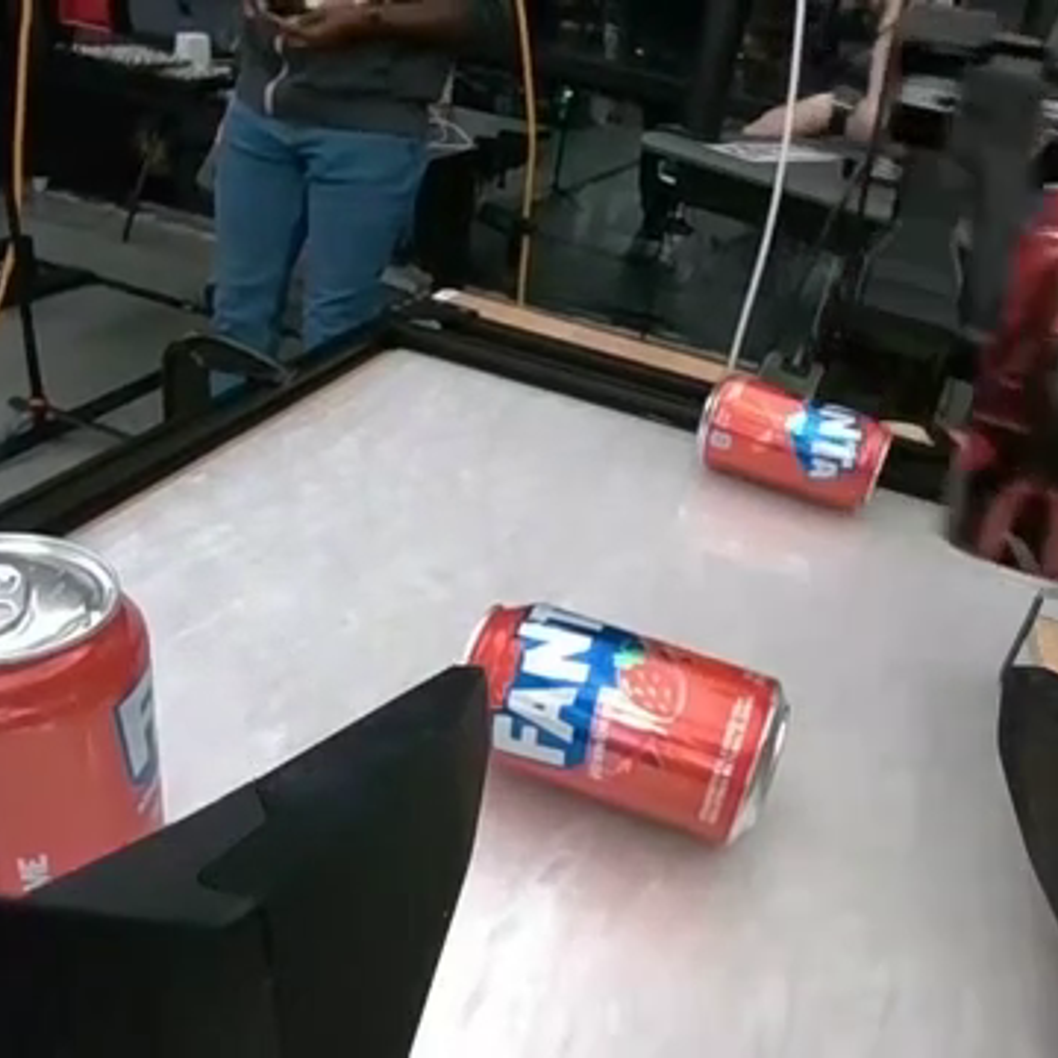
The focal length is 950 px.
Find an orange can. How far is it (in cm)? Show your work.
Position in the image: (630, 721)
Edges: (591, 795), (648, 635)
Span in pixels = sqrt((648 - 591)^2 + (795 - 635)^2) = 170 px
Real span: about 6.4 cm
Distance from the camera = focal length * real span / span in pixels = 950 * 6.4 / 170 = 35.8 cm
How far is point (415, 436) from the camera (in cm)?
61.7
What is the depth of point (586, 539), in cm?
55.3
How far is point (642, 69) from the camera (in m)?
3.184
